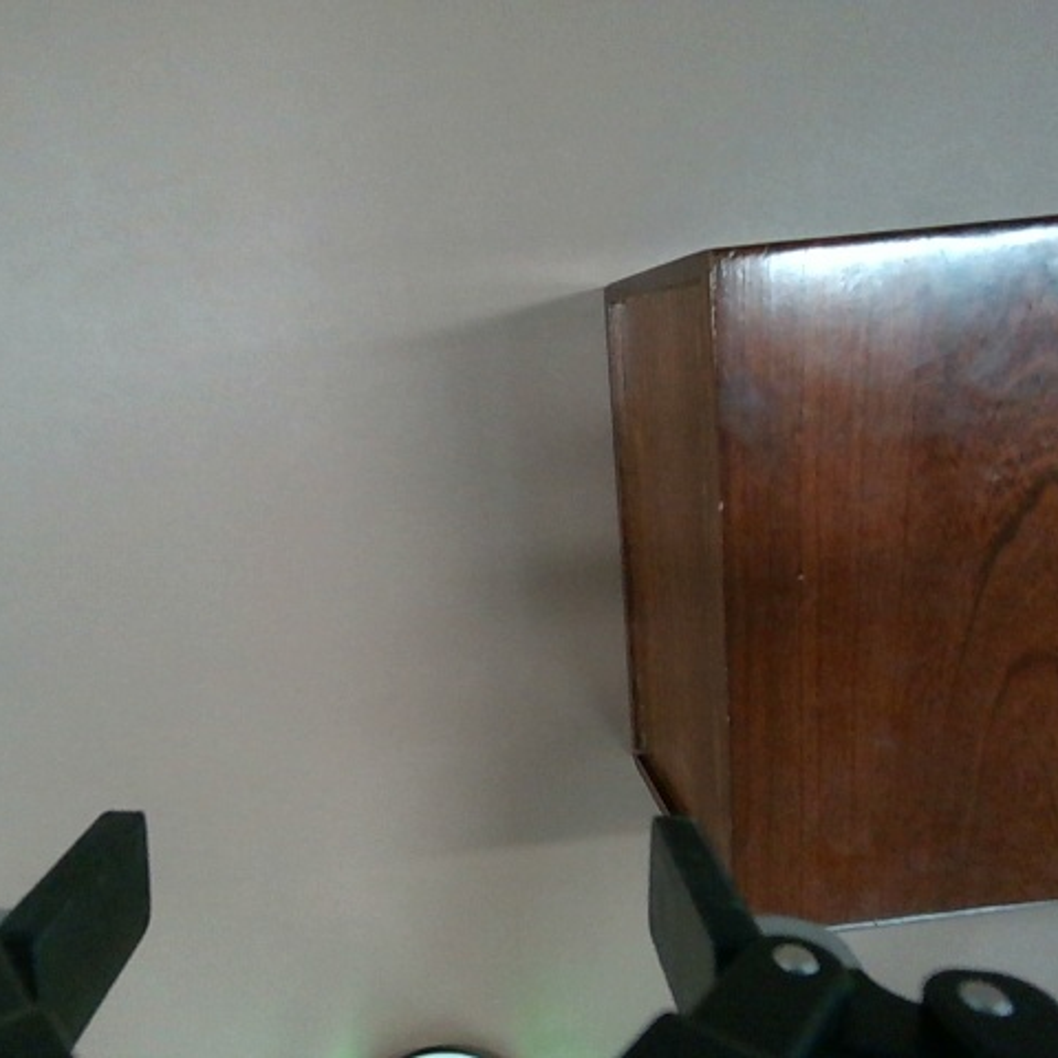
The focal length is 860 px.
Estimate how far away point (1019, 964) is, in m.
0.70
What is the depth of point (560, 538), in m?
0.61
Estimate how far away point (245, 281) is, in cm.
56.5
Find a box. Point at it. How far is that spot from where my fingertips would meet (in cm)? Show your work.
Where the fingertips would meet: at (398, 861), depth ≈ 16.4 cm
Box: at (909, 574), depth ≈ 40.2 cm
Ahead = object depth − fingertip depth = 40.2 − 16.4 = 23.8 cm
Right of the fingertips ≈ 22.7 cm
Down from the fingertips ≈ -4.5 cm
Straight-line distance = √(ahead² + right² + down²) = √(23.8² + 22.7² + (-4.5)²) = 33.2 cm
